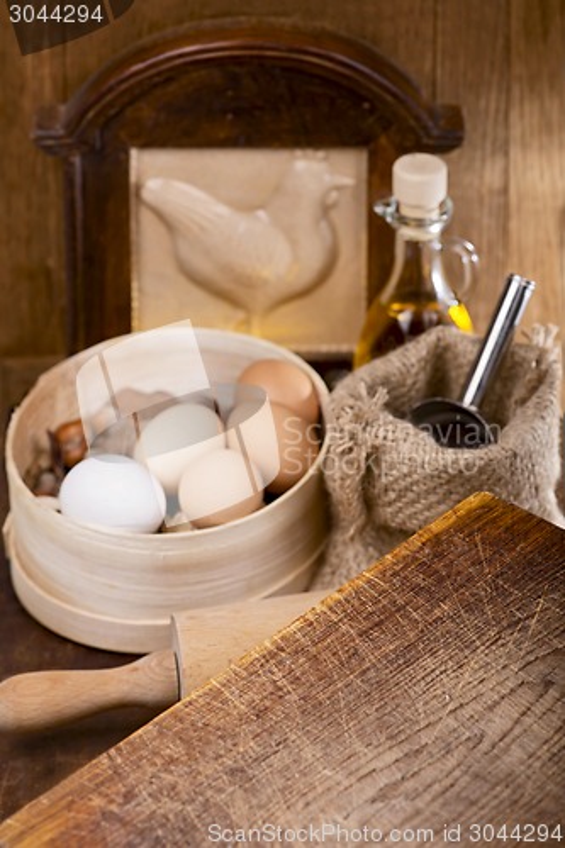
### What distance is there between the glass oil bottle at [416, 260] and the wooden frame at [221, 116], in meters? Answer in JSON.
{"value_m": 0.17}

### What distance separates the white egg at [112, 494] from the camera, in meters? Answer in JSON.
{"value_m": 1.24}

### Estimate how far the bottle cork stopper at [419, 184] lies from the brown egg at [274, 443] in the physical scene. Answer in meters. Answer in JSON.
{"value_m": 0.18}

